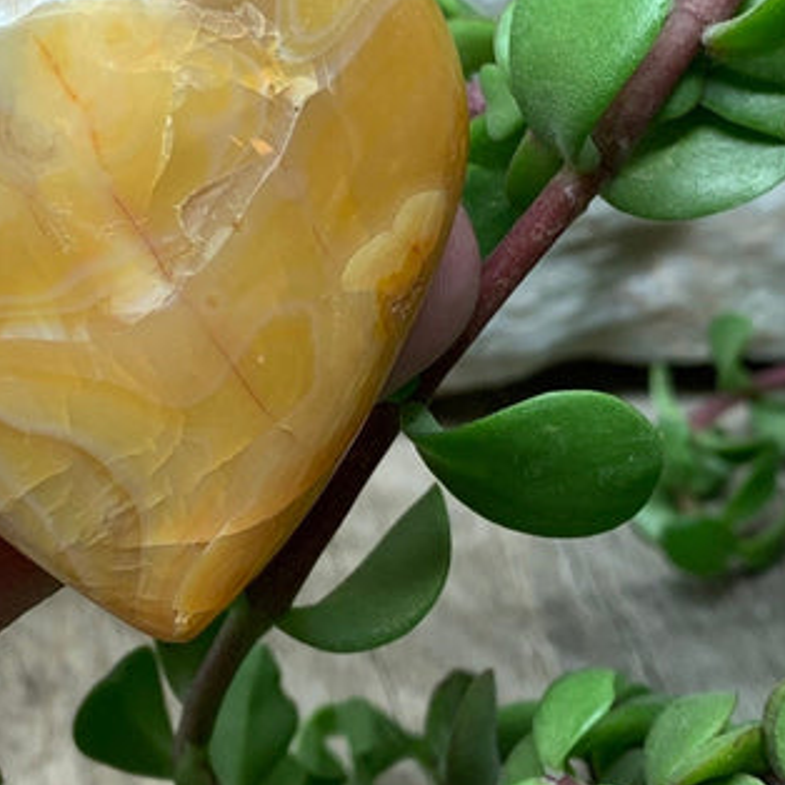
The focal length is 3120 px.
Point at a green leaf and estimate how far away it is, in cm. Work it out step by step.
Pixel: (546, 461)
Opposite edges: (421, 453), (661, 466)
Span in the image = √((661 − 421)² + (466 − 453)²) = 240 px
Actual span ≈ 1.6 cm
Distance = focal length × actual span / span in the image = 3120 × 1.6 / 240 = 20.8 cm
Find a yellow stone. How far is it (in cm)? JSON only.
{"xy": [123, 223], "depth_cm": 20.9}
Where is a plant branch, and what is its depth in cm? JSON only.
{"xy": [493, 291], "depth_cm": 22.6}
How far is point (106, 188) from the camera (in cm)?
20.9
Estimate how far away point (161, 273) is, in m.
0.210
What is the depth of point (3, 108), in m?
0.208
